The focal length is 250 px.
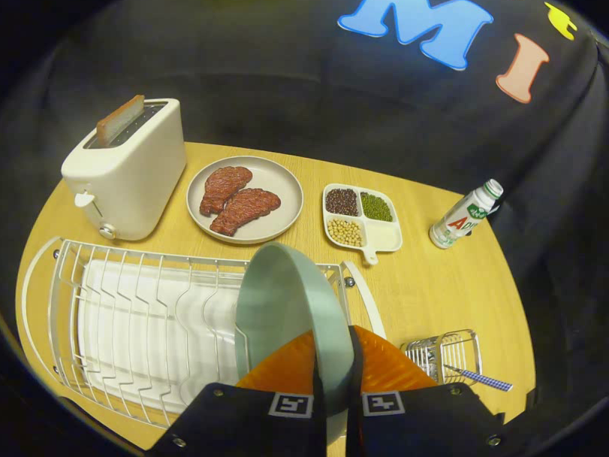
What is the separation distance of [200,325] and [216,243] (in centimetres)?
15.0

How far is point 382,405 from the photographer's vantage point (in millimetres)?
58

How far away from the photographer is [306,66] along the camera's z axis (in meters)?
0.439

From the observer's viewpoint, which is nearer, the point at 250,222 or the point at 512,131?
the point at 250,222

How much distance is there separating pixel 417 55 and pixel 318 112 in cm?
30.7

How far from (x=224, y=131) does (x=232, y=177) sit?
0.227 meters

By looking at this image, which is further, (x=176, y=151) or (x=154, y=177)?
(x=176, y=151)

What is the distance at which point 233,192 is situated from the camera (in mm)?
435

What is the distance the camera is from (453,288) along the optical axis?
419 millimetres

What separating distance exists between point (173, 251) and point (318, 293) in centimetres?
31.4

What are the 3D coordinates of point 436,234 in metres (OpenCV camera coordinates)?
(0.282, 0.013, 0.473)

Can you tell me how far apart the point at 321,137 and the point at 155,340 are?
634 millimetres

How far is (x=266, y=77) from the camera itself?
45.7 cm

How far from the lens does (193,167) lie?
1.563ft

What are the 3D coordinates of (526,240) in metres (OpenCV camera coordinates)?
(0.862, 0.049, 0.676)

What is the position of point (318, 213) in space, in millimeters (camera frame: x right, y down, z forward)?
(26, -34, 474)

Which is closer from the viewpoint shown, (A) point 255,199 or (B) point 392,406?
(B) point 392,406

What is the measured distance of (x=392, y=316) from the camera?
1.169ft

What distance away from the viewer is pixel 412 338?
13.02 inches

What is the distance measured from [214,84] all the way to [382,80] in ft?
1.305

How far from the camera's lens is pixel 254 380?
0.081 meters

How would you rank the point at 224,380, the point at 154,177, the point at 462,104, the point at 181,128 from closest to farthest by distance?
the point at 224,380
the point at 154,177
the point at 181,128
the point at 462,104

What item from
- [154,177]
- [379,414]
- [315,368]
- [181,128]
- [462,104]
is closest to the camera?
[379,414]
